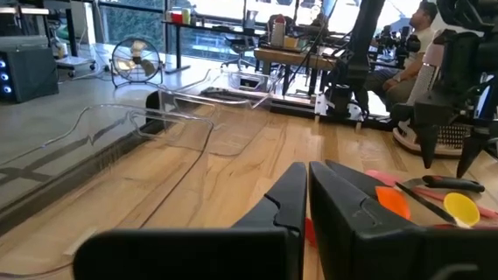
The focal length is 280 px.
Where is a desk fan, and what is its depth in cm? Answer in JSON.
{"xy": [135, 57], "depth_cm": 390.5}
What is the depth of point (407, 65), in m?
2.071
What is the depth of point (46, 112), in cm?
285.3
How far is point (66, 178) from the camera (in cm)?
37.1
